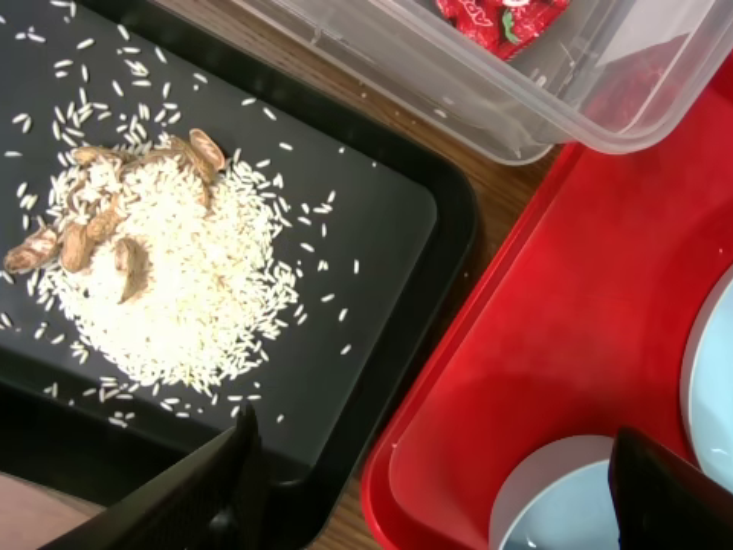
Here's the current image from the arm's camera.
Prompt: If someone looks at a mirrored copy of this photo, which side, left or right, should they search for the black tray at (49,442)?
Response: right

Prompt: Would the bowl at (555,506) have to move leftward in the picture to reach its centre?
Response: yes

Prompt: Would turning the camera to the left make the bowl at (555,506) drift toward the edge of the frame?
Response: yes

